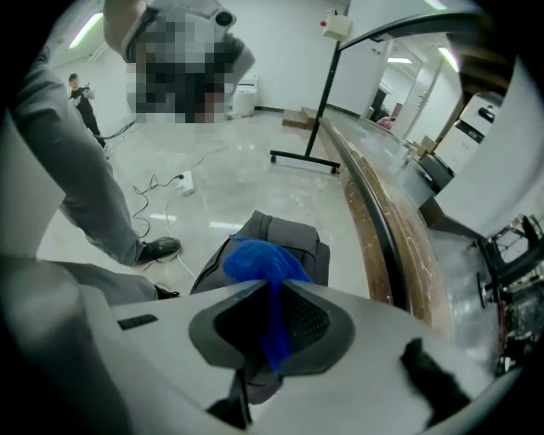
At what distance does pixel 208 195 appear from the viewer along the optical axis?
2.329 ft

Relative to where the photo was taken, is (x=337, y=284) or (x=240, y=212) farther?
(x=240, y=212)

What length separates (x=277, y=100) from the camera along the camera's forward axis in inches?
78.59

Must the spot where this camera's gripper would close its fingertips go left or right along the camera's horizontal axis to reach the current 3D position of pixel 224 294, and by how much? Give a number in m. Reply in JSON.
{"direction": "left", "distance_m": 0.027}

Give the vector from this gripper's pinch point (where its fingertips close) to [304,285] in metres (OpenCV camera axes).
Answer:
(0.031, 0.001, -0.012)

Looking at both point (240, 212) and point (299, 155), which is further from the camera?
point (299, 155)

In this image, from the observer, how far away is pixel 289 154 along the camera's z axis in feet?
2.986

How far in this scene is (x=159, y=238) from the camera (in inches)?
19.27

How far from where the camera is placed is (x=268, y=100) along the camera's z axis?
2.007 metres

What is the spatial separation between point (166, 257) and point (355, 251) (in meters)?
0.943

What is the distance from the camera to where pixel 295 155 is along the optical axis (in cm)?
91.0

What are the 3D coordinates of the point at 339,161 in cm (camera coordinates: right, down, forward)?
(53.9, -47.5, 95.0)

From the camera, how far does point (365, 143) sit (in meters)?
0.856

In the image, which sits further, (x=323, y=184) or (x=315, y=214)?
(x=323, y=184)

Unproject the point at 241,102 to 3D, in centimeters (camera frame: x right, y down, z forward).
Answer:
(-53.0, -186.2, 161.4)

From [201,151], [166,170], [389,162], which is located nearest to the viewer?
[389,162]

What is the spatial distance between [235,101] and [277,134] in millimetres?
1091

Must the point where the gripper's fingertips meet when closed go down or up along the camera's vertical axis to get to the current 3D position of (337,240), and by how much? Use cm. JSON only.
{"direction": "down", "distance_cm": 7.0}

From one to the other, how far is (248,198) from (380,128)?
310.5 cm

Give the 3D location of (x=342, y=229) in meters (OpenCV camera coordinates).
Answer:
(0.392, 0.068, 0.685)

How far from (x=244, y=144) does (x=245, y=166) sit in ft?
1.380

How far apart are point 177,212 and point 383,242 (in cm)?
86.5

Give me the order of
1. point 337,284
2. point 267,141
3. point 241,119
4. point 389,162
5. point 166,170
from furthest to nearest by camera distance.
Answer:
point 241,119 > point 267,141 > point 166,170 > point 389,162 > point 337,284

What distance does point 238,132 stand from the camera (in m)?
1.324

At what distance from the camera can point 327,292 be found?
7.8 centimetres

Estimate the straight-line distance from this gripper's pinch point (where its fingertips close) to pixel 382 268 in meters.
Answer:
0.611

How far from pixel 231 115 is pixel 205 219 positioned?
77.90 inches
